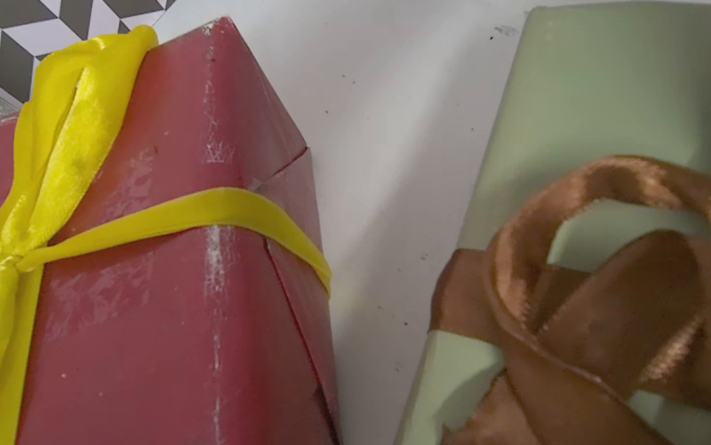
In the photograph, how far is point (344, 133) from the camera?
0.24 metres

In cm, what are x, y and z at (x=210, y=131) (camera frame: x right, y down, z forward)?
(-4.4, -2.6, 14.5)

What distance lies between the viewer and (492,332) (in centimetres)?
11.2

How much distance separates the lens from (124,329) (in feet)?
0.41

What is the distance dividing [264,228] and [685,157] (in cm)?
10.4

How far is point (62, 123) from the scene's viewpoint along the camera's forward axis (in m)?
0.15

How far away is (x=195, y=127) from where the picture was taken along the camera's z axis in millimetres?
148

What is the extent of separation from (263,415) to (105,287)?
5.6 cm

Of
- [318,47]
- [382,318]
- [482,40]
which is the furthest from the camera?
[318,47]

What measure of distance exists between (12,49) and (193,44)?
248mm

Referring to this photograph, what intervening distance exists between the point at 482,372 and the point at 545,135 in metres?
0.06

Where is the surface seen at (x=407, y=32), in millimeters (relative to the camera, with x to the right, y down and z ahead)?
(27, -91, 251)

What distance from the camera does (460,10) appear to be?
24.6 centimetres

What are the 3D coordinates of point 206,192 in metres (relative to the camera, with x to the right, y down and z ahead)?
(-0.042, -0.008, 0.135)

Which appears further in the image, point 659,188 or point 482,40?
point 482,40

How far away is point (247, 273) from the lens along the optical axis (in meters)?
0.13

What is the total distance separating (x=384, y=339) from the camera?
0.19 meters

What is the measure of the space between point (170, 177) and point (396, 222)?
3.94 inches

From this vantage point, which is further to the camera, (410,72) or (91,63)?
(410,72)

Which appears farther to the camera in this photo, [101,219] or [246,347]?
[101,219]

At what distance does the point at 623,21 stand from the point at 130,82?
5.91 inches

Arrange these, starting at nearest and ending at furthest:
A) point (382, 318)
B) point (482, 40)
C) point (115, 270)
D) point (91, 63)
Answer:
point (115, 270) → point (91, 63) → point (382, 318) → point (482, 40)

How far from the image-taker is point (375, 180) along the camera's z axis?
0.730 ft
